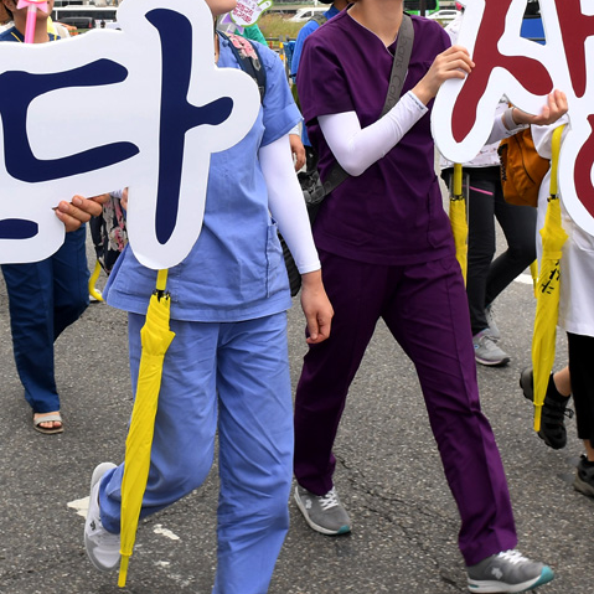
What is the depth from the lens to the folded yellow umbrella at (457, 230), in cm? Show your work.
Opposite edges: (455, 163), (464, 285)
True size across the view ≈ 37.5 cm
Size in pixels = √((464 − 455)² + (285 − 163)²) = 122 px
Focal length ≈ 1100 px
Depth = focal length × true size / size in pixels = 1100 × 37.5 / 122 = 338.1 cm
